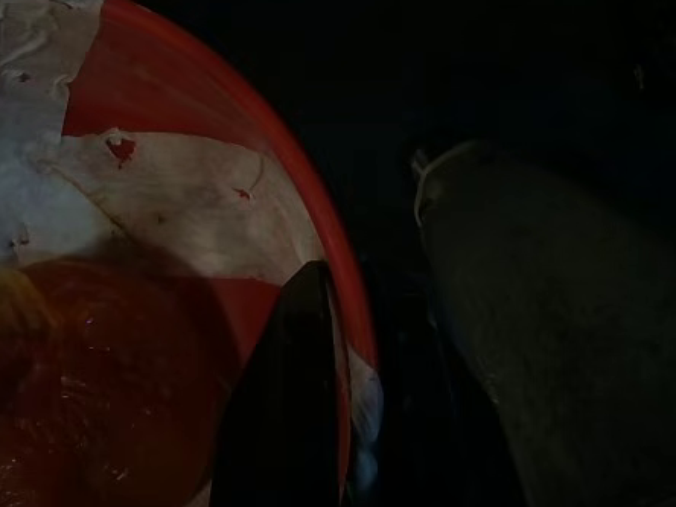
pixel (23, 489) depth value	13.3 centimetres
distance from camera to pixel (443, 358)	7.8 centimetres
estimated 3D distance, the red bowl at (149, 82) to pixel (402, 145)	50.7 centimetres
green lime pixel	green lime not visible
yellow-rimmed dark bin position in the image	yellow-rimmed dark bin not visible
